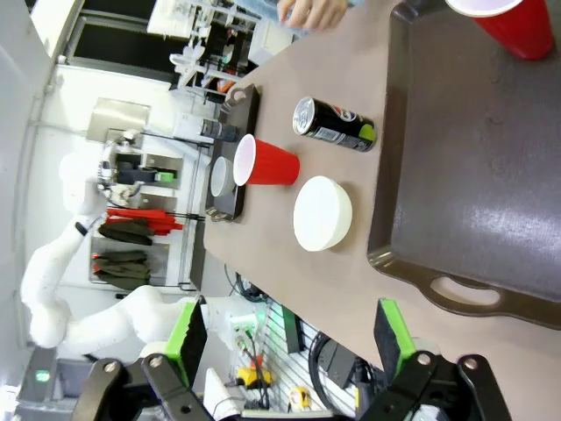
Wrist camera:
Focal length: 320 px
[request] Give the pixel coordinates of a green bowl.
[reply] I can't see the green bowl here.
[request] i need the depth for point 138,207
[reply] 144.9 inches
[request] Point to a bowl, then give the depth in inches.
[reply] 323,213, 18.1 inches
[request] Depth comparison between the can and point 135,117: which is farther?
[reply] point 135,117
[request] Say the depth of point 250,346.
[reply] 36.9 inches
